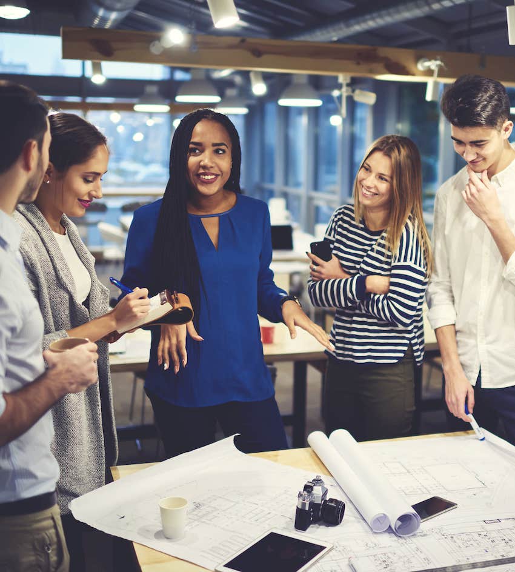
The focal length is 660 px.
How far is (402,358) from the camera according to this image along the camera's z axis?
2330mm

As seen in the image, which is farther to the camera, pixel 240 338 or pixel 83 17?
pixel 83 17

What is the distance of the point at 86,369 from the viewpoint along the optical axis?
1303 mm

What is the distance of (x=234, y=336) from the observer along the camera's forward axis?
2.05 metres

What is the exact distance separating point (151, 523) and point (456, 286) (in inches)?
50.2

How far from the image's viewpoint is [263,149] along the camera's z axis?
1413 centimetres

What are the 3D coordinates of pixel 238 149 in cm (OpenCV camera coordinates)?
(-6, -45, 216)

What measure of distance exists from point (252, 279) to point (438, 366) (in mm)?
2689

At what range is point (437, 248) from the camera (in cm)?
228

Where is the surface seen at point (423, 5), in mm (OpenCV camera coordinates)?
(1375, -2330, 5469)

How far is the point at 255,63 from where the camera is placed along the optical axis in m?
4.42

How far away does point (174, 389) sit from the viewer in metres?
2.04

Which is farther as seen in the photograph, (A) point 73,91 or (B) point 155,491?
(A) point 73,91

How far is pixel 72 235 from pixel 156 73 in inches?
462

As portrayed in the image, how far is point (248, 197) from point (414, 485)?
103cm

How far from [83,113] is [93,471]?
29.2 feet

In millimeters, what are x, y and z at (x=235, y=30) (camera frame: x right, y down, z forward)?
(-324, -3849, 9938)

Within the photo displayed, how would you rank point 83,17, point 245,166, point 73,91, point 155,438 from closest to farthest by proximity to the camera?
point 155,438 → point 83,17 → point 73,91 → point 245,166

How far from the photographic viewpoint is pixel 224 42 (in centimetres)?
441

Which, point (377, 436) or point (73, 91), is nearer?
point (377, 436)

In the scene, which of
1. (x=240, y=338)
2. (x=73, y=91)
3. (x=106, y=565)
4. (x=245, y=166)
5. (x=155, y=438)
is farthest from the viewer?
(x=245, y=166)

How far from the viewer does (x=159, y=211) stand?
2.08 metres

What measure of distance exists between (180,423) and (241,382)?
0.23 metres
